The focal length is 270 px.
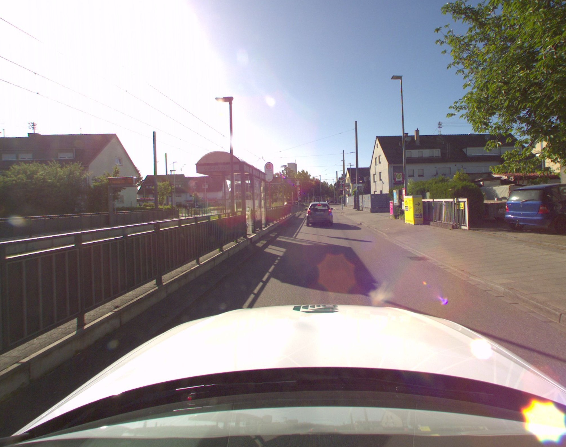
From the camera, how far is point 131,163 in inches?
1775

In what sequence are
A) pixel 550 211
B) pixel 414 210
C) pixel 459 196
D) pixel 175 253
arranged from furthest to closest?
pixel 414 210, pixel 459 196, pixel 550 211, pixel 175 253

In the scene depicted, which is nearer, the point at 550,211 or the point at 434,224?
the point at 550,211

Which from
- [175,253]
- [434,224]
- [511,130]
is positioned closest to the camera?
[175,253]

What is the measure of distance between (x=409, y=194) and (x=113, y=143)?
1642 inches

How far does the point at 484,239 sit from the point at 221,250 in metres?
7.84

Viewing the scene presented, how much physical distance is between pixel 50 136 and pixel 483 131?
51758 millimetres

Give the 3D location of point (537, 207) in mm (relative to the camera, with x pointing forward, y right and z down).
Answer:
(7870, 8119, -472)

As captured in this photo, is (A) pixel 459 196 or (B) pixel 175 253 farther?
(A) pixel 459 196

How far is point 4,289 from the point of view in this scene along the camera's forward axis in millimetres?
2502

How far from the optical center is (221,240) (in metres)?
7.46

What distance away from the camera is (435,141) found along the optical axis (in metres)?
40.9

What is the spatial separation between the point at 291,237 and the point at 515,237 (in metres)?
8.08

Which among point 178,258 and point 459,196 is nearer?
point 178,258

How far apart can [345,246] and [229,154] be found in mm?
5156

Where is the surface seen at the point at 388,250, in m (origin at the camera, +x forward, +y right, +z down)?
(8.27, 3.30, 0.81)

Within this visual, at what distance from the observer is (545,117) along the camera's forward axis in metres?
4.67

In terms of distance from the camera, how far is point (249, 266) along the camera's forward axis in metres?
6.82

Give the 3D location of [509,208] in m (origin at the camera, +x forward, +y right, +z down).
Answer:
(8.94, 8.09, -0.52)

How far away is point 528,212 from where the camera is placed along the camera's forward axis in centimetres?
819

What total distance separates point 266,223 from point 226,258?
22.7ft

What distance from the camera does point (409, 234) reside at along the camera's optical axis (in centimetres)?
1095

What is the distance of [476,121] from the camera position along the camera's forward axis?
20.9ft
